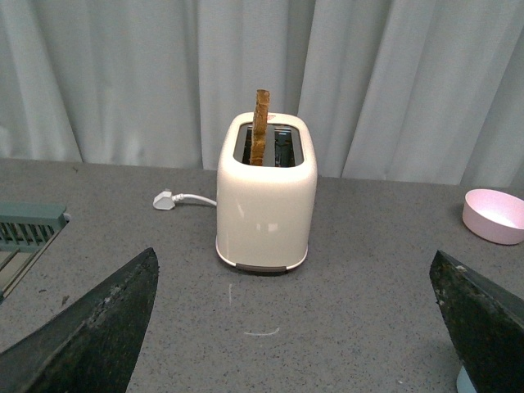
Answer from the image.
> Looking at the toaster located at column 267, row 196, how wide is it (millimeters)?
~121 millimeters
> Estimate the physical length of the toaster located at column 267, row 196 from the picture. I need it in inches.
~9.7 inches
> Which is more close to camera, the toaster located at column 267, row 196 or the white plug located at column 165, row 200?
the toaster
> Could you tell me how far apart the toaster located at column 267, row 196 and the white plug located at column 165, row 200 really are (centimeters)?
~25.6 centimeters
